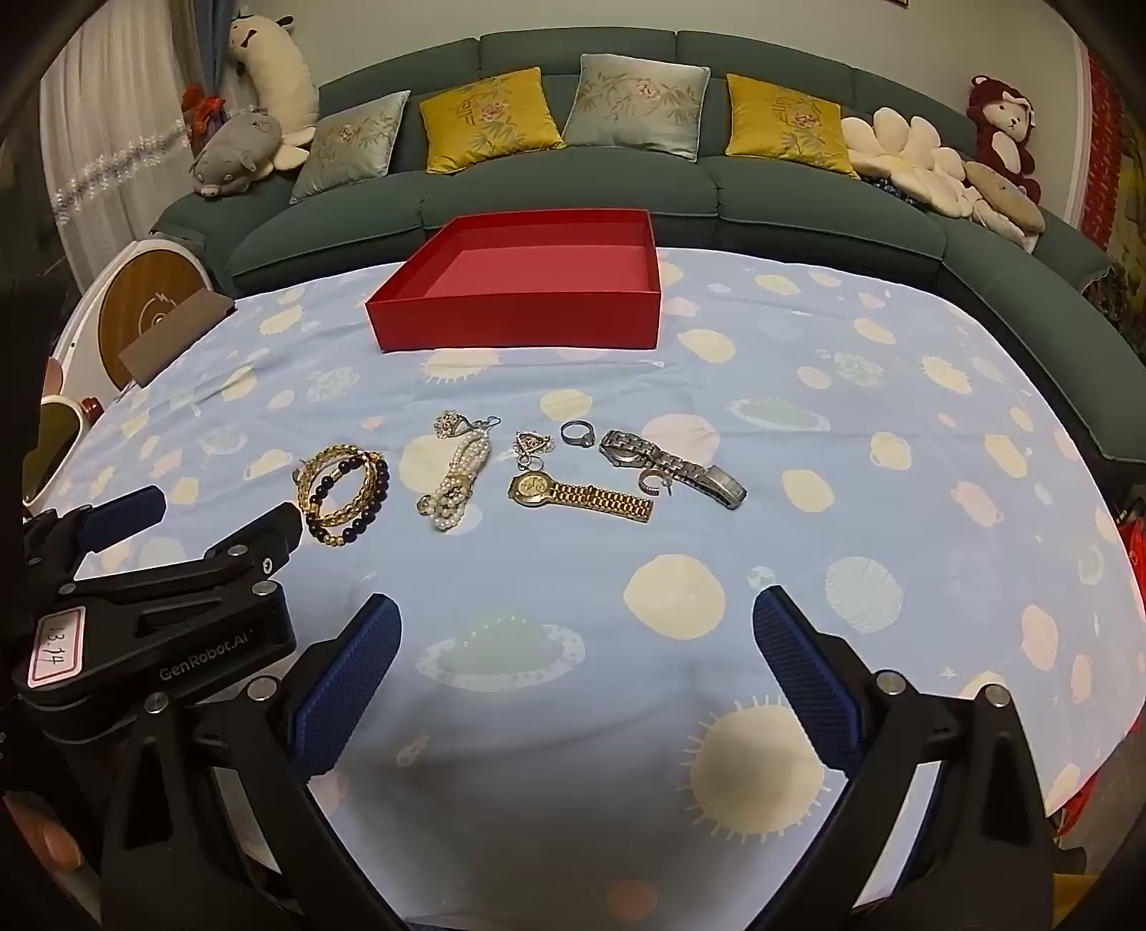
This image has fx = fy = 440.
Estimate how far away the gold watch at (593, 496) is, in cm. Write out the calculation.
Real span ~ 7.9 cm
Edges: (510, 485), (652, 505)
Apparent span = sqrt((652 - 510)**2 + (505 - 485)**2) = 143 px
Distance from the camera = focal length * real span / apparent span = 440 * 7.9 / 143 = 24.3 cm
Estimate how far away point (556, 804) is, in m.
0.14
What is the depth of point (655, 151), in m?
1.05
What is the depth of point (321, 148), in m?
1.06
